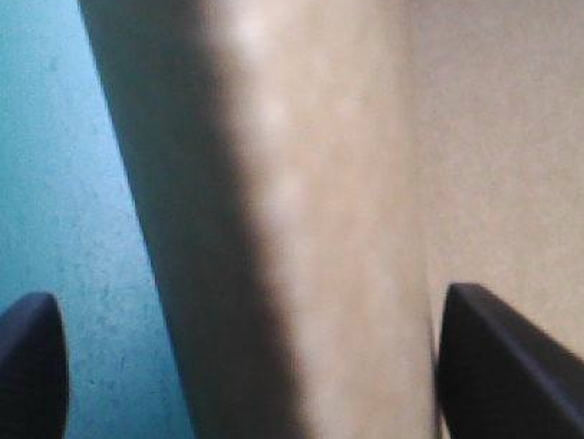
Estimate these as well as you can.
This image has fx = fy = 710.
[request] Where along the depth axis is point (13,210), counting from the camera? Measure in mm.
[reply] Roughly 362 mm.
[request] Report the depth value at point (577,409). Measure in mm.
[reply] Depth: 84 mm.
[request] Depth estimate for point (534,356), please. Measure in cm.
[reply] It's roughly 9.5 cm from the lens.
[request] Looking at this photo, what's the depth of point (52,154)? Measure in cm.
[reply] 37.0 cm.
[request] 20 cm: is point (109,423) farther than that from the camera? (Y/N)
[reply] Y
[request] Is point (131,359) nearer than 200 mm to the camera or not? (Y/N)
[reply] N
